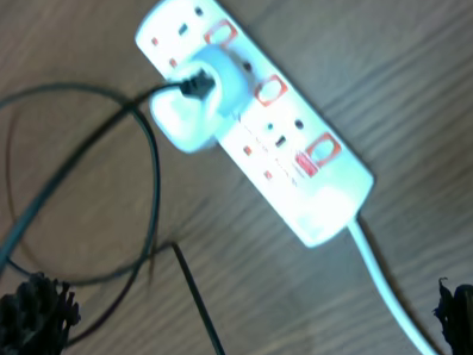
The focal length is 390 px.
Operator: Compute the left/right, up/down and forward/back components of the move to the adapter near (198, 99), in the hand frame. Tell me briefly.
Robot: To get to the adapter near (198, 99): 1.6 inches left, 0.2 inches up and 6.5 inches forward.
Operator: Along the approach direction, how far must the gripper still advance to reach the red-marked switches near (317, 154)? Tell me briefly.
Robot: 6.5 inches more.
Operator: Tell me the distance from the viewpoint to the power strip near (279, 138). Tell me briefly.
Robot: Roughly 10.4 inches from the viewpoint.
